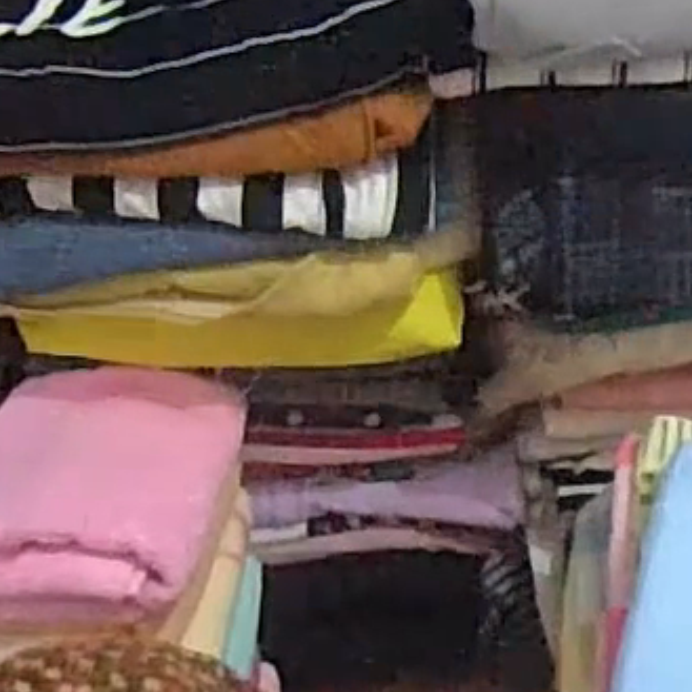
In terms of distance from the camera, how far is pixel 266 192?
1.867ft

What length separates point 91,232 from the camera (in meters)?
0.58

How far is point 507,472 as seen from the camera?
0.75m

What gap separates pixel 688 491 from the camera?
0.54m

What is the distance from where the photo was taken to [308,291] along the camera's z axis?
0.59 metres

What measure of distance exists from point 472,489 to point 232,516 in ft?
0.54

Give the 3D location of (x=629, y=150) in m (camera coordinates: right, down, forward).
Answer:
(0.136, -0.093, 0.556)

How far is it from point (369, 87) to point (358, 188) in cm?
4.9

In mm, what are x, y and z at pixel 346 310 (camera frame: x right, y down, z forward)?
(0, -19, 604)

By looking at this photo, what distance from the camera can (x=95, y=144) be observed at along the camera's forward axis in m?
0.56

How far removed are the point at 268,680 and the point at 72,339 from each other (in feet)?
0.85

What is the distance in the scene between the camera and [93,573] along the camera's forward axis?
0.54 metres

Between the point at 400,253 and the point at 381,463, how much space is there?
194mm

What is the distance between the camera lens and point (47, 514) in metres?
0.53

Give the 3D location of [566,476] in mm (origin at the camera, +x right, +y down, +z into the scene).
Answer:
(135, 78, 735)

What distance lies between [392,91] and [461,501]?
304mm

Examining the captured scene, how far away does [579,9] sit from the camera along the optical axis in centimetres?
51.2
